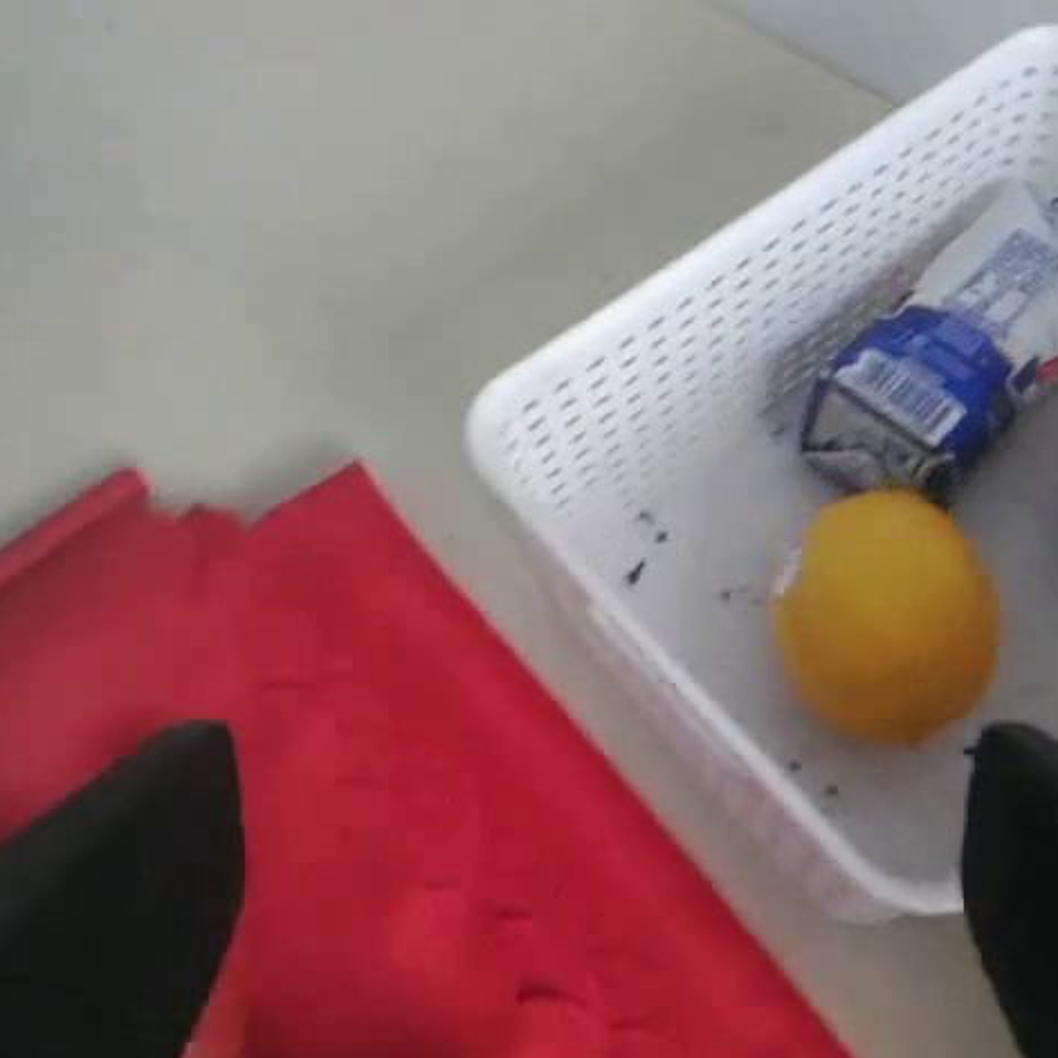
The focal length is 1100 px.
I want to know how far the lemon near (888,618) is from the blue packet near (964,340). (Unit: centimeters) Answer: approx 8.2 centimeters
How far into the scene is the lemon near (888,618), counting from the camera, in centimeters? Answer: The depth is 26.0 centimeters.
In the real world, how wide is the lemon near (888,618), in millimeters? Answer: Somewhere near 56 millimeters.
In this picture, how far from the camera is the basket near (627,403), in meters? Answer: Roughly 0.286 meters from the viewpoint.
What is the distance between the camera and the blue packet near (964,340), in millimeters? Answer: 293 millimeters.
